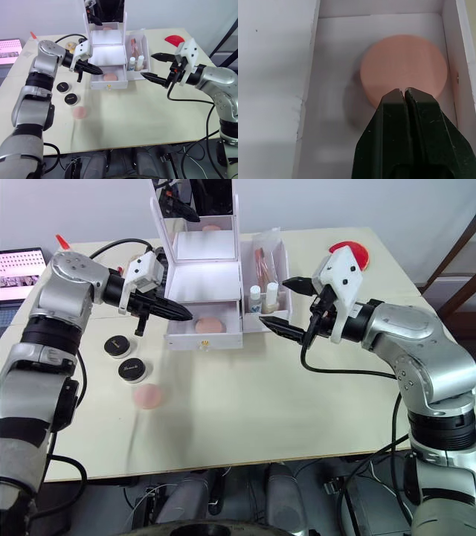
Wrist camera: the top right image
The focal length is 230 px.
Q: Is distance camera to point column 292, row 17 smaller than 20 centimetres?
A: Yes
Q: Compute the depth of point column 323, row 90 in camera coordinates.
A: 16.8 centimetres
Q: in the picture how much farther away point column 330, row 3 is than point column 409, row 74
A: 3.1 centimetres
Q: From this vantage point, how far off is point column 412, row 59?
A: 14.5 centimetres
